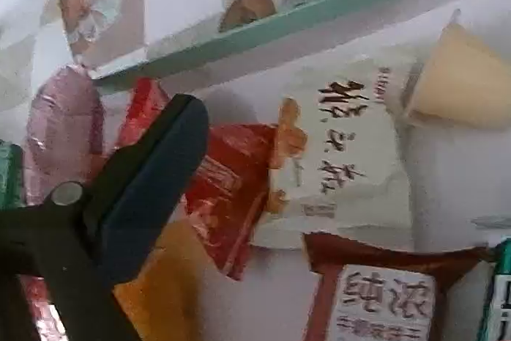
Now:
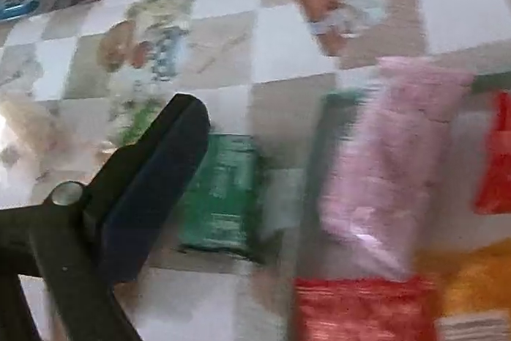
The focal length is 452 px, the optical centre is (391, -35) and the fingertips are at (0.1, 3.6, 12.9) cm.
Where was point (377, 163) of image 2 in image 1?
[29, 156]
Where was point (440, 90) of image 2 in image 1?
[64, 85]
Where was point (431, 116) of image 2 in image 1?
[62, 111]
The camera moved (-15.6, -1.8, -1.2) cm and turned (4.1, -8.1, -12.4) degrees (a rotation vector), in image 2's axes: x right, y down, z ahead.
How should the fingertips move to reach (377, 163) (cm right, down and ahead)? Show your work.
Match in image 1: (29, 156)
Lens distortion: too large to triangulate
Depth by eye ≈ 17.5 cm
Right of the camera ≈ -0.6 cm
Down from the camera ≈ 8.2 cm
From the fingertips = (right, down, depth) - fingertips = (-0.6, 8.2, 17.5) - (0.1, 3.6, 12.9) = (-0.7, 4.6, 4.6) cm
Would closing now pinch that exact spot? no
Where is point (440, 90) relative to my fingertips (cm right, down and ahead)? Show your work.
Match in image 1: (64, 85)
Lens distortion: too large to triangulate
Depth by eye ≈ 19.1 cm
Right of the camera = (x - centre x) · depth / focal length = (440 - 391) · 19.1 / 452 = 2.1 cm
Down from the camera = (y - centre y) · depth / focal length = (90 - (-35)) · 19.1 / 452 = 5.3 cm
From the fingertips = (right, down, depth) - fingertips = (2.1, 5.3, 19.1) - (0.1, 3.6, 12.9) = (2.0, 1.7, 6.2) cm
Would closing now pinch that exact spot? no
